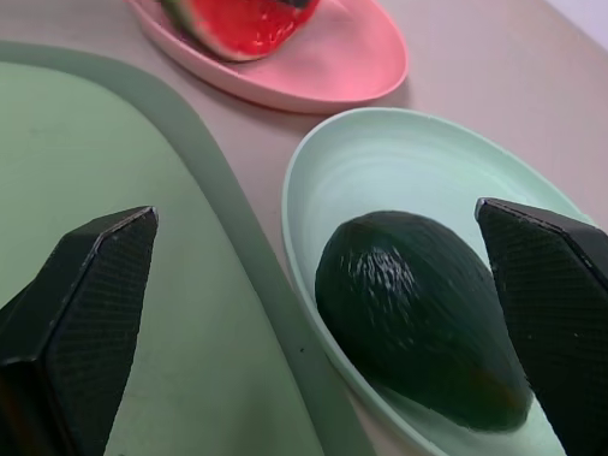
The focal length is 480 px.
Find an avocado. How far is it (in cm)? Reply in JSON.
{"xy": [409, 303], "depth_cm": 14.3}
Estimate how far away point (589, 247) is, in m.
0.07
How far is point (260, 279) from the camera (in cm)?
17.4
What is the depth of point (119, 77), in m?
0.23
